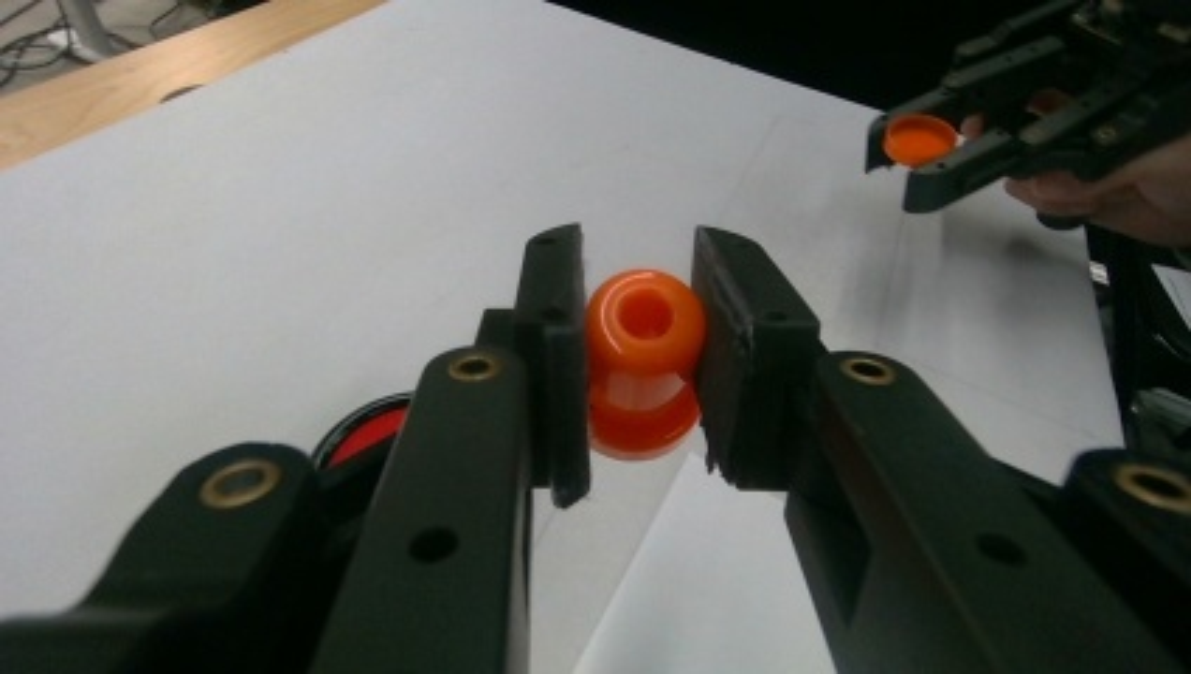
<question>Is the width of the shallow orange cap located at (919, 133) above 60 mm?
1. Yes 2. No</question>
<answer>2</answer>
